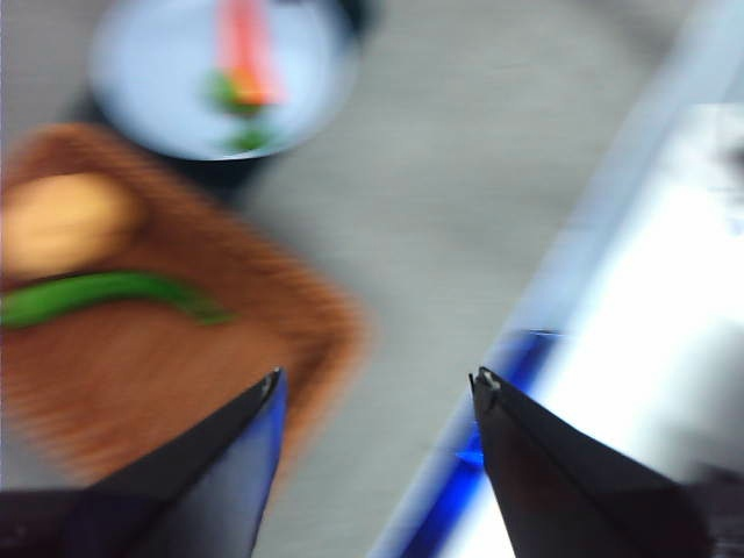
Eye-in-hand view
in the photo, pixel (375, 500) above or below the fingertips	Below.
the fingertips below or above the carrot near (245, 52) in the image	Below.
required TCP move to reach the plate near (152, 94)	Left 20 centimetres, then up 6 centimetres, then forward 38 centimetres.
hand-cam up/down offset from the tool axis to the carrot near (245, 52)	Up 10 centimetres.
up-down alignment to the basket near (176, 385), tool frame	Down 14 centimetres.
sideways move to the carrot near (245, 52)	Left 12 centimetres.
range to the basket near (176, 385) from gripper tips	31 centimetres.
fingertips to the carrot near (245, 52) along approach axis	41 centimetres.
